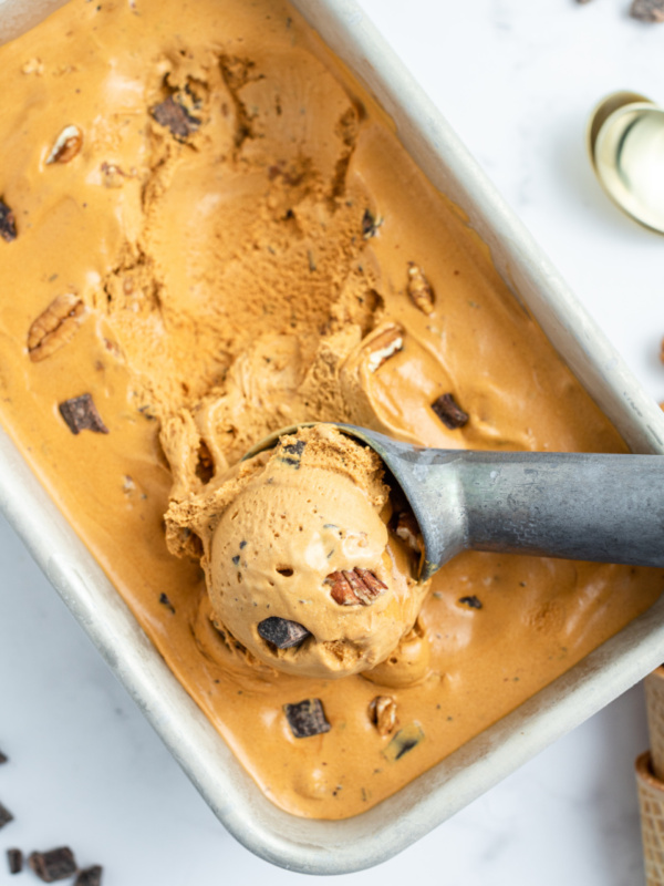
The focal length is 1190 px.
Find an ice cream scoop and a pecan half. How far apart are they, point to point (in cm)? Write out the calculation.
Ice cream scoop: at (307, 555), depth ≈ 25.6 cm
Pecan half: at (54, 326), depth ≈ 28.8 cm
Difference in the image plane ≈ 8.1 cm
Depth difference = 28.8 - 25.6 = 3.2 cm
Total distance = sqrt(difference in the image plane^2 + depth difference^2) = sqrt(8.1^2 + 3.2^2) = 8.7 cm
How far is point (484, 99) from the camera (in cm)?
33.2
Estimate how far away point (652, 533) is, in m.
0.27
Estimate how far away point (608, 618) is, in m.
0.29
